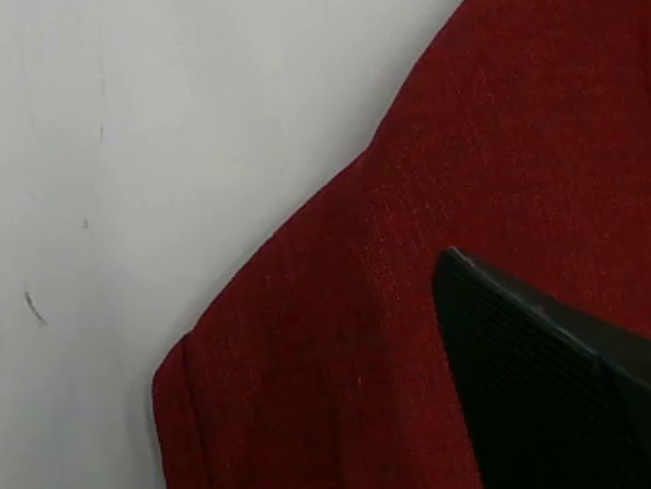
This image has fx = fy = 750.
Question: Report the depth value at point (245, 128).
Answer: 9.4 inches.

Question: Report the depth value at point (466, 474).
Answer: 7.5 inches.

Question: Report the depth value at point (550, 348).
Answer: 4.3 inches.

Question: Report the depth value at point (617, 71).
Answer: 10.3 inches.

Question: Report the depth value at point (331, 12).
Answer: 10.4 inches.

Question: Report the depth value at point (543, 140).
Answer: 9.4 inches.

